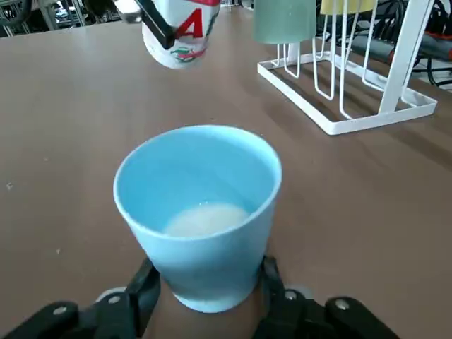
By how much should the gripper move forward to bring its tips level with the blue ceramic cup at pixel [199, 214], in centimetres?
1.1 cm
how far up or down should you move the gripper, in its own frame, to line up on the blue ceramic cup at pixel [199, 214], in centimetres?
up 2.7 cm
